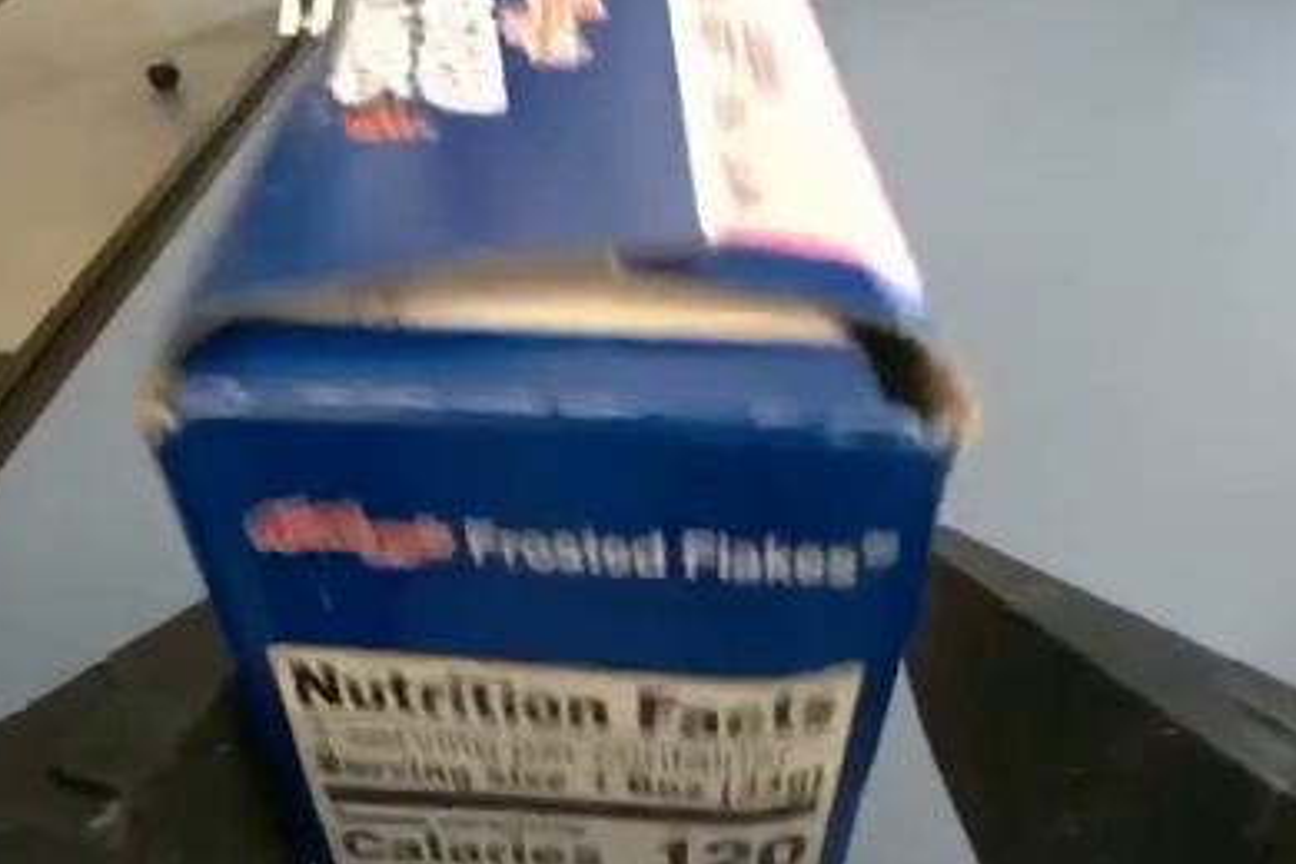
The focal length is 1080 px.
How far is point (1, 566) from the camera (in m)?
0.206
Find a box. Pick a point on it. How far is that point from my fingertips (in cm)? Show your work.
Where the fingertips would meet: pixel (652, 580), depth ≈ 10.9 cm
Box: pixel (559, 473), depth ≈ 5.6 cm
Forward = object depth − fingertip depth = 5.6 − 10.9 = -5.3 cm
Right of the fingertips ≈ -1.0 cm
Down from the fingertips ≈ -1.5 cm
Total distance = √(forward² + right² + down²) = √((-5.3)² + (-1.0)² + (-1.5)²) = 5.6 cm
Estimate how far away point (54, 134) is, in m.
2.029
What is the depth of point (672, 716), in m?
0.067
